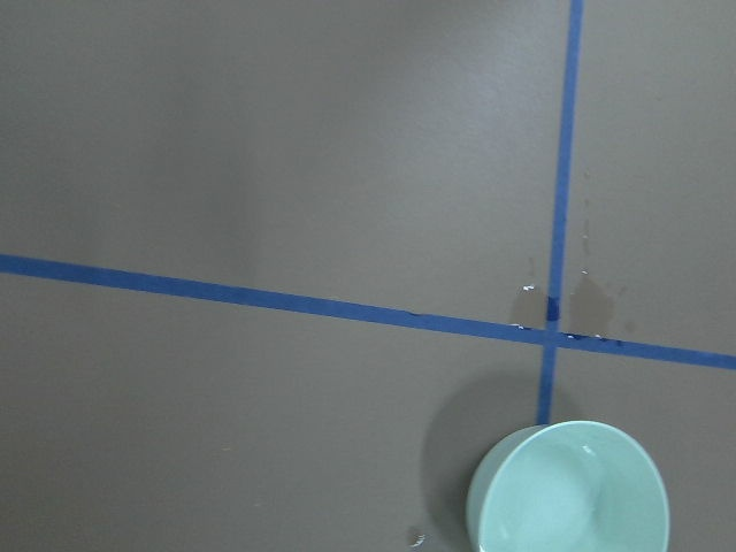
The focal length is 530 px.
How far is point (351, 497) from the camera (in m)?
0.32
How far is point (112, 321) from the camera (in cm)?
30.0
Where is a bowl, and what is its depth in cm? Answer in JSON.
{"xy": [568, 485], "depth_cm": 34.2}
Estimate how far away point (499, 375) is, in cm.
34.5
